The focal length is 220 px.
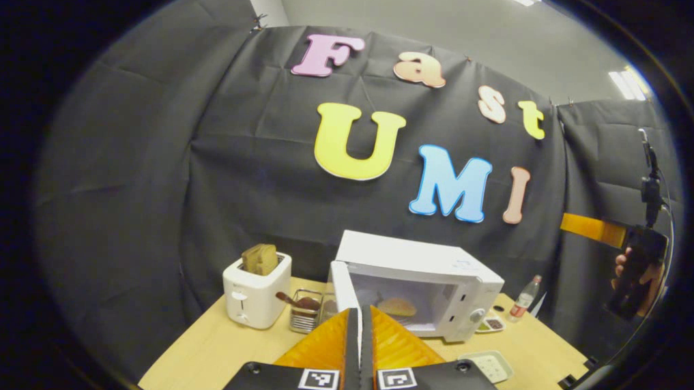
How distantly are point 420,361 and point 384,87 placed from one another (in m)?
1.01

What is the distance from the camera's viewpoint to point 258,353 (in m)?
0.35

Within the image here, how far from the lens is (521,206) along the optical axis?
0.85m

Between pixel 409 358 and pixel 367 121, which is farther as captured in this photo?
pixel 367 121

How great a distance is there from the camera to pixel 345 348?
0.265ft

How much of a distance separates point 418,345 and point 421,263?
44.2 cm

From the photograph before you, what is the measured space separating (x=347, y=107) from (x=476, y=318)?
952mm

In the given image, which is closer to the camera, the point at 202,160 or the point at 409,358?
the point at 409,358

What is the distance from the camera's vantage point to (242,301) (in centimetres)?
41.5

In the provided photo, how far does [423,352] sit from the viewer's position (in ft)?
0.24

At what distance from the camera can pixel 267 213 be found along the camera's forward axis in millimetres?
786

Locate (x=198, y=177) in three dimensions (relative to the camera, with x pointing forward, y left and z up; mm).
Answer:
(725, 589, 92)

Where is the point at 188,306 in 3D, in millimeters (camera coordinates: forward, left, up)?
(693, 762, -563)

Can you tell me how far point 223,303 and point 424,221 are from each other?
826 mm

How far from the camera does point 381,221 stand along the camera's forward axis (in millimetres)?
852

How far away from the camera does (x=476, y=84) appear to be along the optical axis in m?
0.86

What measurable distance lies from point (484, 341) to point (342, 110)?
1.10 meters

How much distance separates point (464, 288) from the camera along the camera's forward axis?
452 millimetres

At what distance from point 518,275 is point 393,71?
1355 millimetres

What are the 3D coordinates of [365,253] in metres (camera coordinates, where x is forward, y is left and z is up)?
(0.503, -0.043, -0.160)

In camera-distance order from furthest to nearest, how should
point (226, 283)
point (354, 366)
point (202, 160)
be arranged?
1. point (202, 160)
2. point (226, 283)
3. point (354, 366)

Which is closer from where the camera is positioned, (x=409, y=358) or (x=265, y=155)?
(x=409, y=358)

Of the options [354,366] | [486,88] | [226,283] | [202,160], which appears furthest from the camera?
[486,88]
